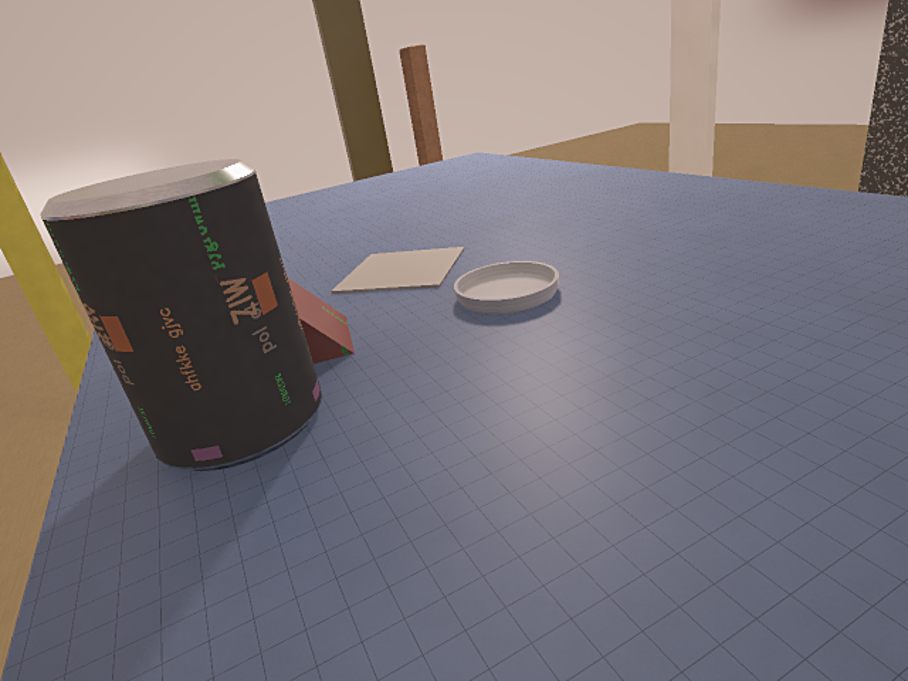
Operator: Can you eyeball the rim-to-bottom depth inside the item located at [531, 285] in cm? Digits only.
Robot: 0.7
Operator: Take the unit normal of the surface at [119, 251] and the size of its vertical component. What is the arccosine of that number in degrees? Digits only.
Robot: 90
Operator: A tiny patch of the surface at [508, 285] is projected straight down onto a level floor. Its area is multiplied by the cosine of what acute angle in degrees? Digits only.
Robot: 0
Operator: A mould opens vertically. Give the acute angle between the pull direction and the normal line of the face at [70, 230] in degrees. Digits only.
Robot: 90
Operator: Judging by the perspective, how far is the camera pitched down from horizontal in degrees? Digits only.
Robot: 26
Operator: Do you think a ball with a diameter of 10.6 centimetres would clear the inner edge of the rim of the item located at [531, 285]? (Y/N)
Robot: N
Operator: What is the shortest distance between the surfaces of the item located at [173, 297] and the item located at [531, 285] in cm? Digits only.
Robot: 10.2
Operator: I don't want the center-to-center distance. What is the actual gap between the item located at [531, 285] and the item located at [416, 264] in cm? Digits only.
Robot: 2.0
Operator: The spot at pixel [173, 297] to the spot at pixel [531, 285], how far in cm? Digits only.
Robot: 21.1
